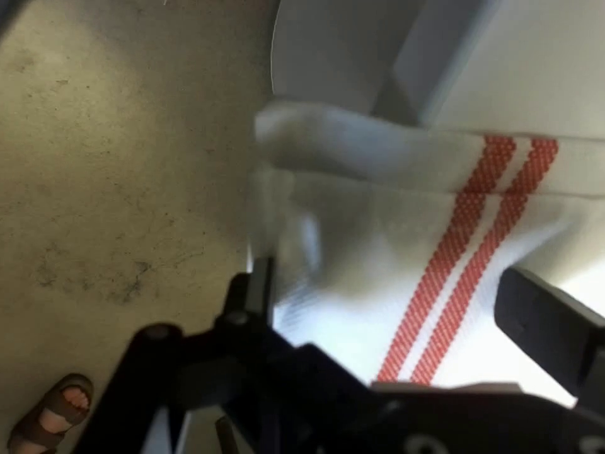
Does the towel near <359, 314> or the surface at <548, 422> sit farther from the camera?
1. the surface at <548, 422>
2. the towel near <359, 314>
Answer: 2
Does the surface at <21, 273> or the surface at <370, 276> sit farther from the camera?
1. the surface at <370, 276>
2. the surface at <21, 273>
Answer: 2
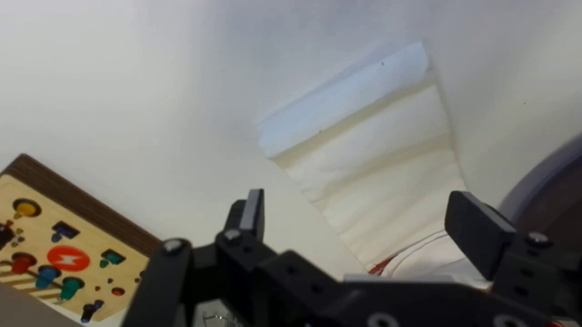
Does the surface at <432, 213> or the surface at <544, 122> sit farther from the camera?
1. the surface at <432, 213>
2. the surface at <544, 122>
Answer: 1
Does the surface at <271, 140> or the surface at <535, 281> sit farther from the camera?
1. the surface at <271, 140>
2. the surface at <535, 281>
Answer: 1
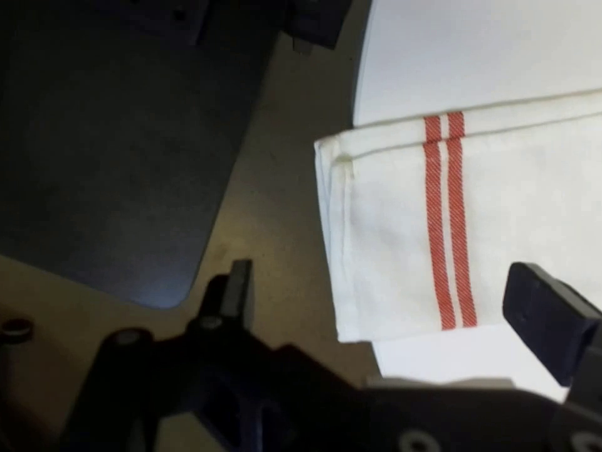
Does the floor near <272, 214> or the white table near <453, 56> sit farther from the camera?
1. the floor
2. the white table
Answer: 1
